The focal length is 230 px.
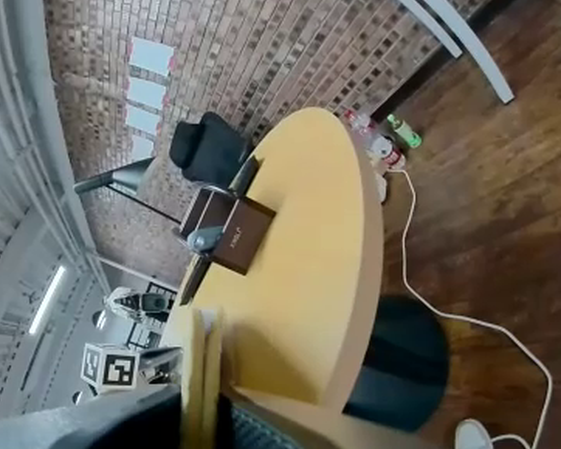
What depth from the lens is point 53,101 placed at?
141.1cm

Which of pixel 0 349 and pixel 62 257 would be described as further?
pixel 62 257

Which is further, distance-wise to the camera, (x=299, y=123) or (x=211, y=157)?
(x=211, y=157)

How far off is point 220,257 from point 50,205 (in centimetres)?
334.2

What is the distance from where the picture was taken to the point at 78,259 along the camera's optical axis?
11.457 ft

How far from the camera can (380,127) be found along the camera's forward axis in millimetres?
1318

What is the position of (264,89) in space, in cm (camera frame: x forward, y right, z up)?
(151.4, -6.3, 89.7)

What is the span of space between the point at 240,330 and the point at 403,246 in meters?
0.99

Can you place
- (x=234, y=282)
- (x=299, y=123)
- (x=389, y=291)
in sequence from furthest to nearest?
1. (x=389, y=291)
2. (x=299, y=123)
3. (x=234, y=282)

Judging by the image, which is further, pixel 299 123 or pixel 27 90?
pixel 27 90

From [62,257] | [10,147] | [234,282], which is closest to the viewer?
[234,282]

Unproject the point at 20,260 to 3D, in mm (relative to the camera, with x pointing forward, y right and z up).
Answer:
(1731, -3198, -302)

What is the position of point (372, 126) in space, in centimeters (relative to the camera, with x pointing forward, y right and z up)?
(130.2, 51.3, 53.3)

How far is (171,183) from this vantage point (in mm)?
2289

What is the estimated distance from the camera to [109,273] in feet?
13.37

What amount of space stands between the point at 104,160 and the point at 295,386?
9.084ft

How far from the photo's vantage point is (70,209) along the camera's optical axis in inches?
109.29

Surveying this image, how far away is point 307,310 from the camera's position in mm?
184

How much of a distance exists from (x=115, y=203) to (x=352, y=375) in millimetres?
3367

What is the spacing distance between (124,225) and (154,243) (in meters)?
0.57

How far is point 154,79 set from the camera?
4.691 feet

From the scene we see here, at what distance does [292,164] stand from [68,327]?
18.340 ft

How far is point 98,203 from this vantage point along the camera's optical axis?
2.65 m
